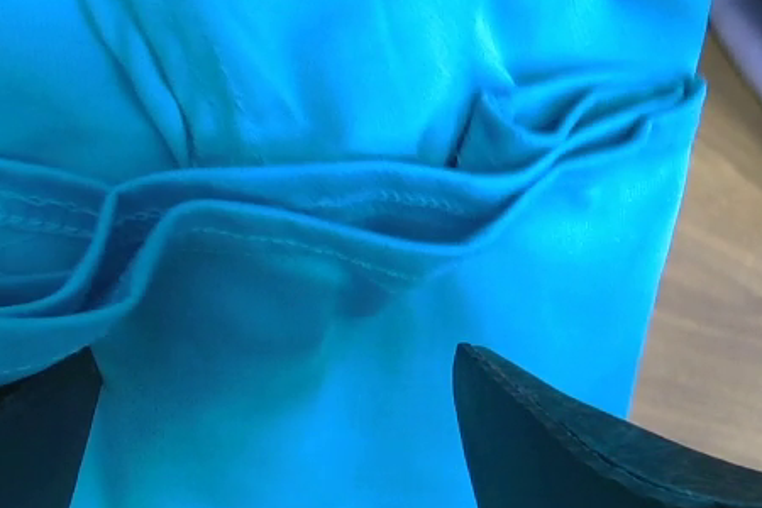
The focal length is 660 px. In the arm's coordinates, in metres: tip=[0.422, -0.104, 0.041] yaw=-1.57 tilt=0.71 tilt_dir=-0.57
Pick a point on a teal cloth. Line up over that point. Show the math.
Teal cloth: at (270, 136)
Going straight down, the gripper lands at: (249, 335)
Gap right in the image ≈ 0.004 m
Gap up in the image ≈ 0.048 m
Image right, in the arm's axes = (cos(yaw), sin(yaw)) = (cos(-1.57), sin(-1.57)) = (0.001, -1.000)
Image up, in the arm's axes = (-sin(yaw), cos(yaw)) = (1.000, 0.001)
Move = gap right × image right + gap up × image up = 0.004 × (0.001, -1.000) + 0.048 × (1.000, 0.001) = (0.048, -0.004) m
Goal = tip + move = (0.422, -0.104) + (0.048, -0.004) = (0.470, -0.108) m
Distance to move = √(0.048² + (-0.004)²) = 0.048 m
Lined up before the move (within 0.02 m)? 0.048 ≥ 0.02, so no
